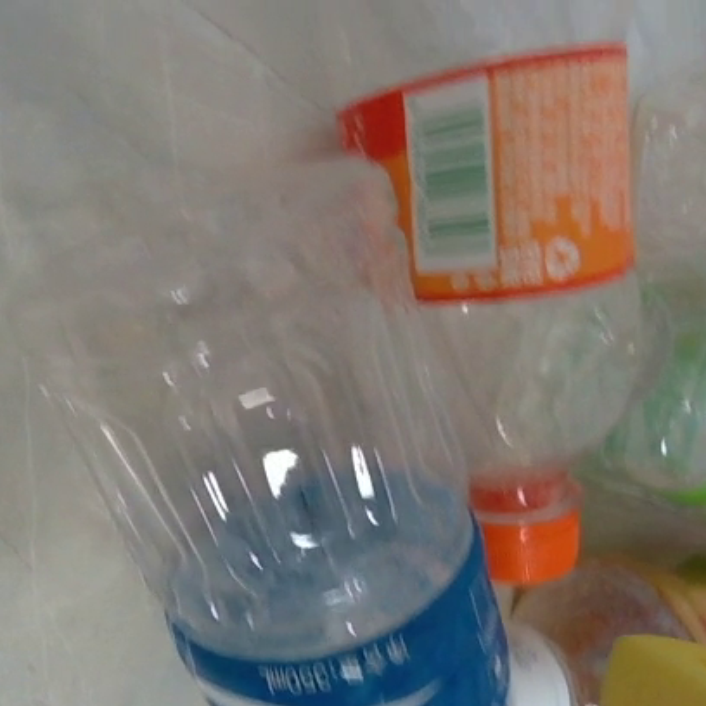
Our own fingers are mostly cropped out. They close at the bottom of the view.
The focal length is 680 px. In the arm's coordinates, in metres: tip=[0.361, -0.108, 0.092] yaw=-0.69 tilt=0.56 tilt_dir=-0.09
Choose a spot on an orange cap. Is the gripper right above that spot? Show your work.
Orange cap: at (530, 519)
Where the gripper would land: (189, 603)
Error right in the image ~ 0.084 m
Error up in the image ~ 0.002 m
Image right, in the arm's axes = (cos(yaw), sin(yaw)) = (cos(-0.69), sin(-0.69)) = (0.771, -0.637)
Image up, in the arm's axes = (-sin(yaw), cos(yaw)) = (0.637, 0.771)
Move = error right * image right + error up * image up = 0.084 * (0.771, -0.637) + 0.002 * (0.637, 0.771) = (0.066, -0.052) m
Goal = tip + move = (0.361, -0.108) + (0.066, -0.052) = (0.427, -0.160) m
Length of the move = sqrt(0.066**2 + (-0.052)**2) = 0.084 m
Lined up (within 0.02 m)? 0.084 >= 0.02, so no
